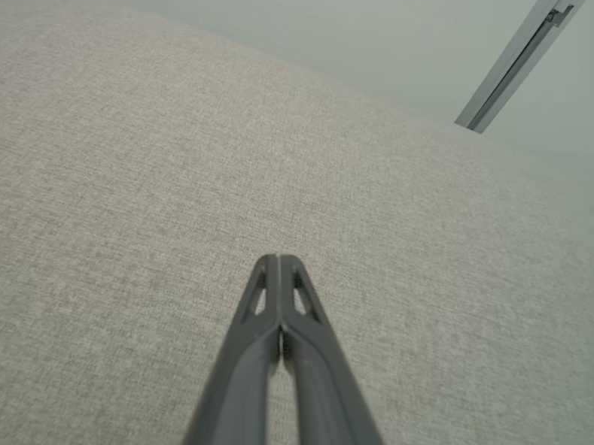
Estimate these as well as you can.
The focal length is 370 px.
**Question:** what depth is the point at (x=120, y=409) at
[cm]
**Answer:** It's 11.9 cm away.

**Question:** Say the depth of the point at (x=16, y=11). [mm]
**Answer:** Depth: 300 mm.

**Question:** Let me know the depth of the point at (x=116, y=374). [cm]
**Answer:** Its depth is about 12.6 cm.

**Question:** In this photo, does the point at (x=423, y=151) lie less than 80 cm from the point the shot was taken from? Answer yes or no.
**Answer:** Yes.

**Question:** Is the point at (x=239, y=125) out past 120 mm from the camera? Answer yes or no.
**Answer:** Yes.

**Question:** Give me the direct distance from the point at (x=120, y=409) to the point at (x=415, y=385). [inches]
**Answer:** Around 4.6 in.

